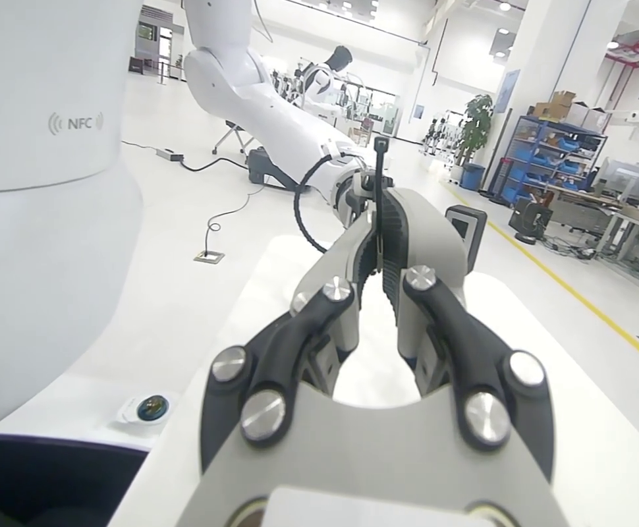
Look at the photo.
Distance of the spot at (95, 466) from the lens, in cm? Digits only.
63.9
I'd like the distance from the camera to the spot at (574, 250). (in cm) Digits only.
294.4
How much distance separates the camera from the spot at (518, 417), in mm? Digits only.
59
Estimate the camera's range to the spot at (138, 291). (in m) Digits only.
1.545
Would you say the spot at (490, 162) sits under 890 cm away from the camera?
Yes.
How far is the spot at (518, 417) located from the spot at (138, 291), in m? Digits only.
1.696
